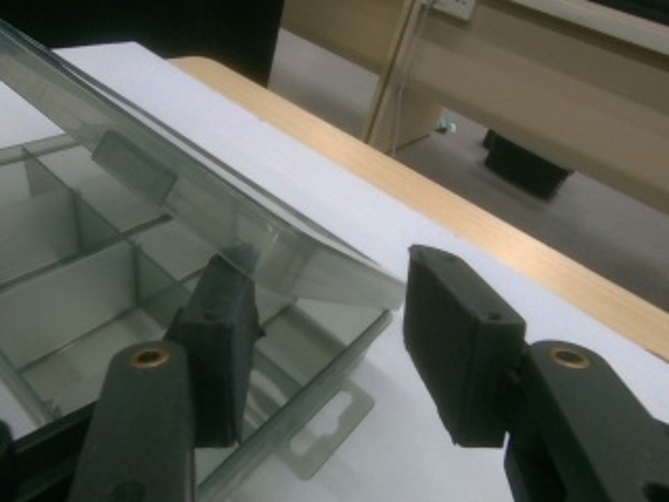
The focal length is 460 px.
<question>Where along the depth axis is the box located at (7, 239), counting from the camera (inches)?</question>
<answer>The depth is 7.5 inches.</answer>
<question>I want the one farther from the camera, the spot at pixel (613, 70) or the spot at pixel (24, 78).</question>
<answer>The spot at pixel (613, 70).</answer>
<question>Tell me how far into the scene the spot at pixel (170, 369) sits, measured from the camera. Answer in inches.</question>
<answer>The camera is 2.5 inches from the spot at pixel (170, 369).</answer>
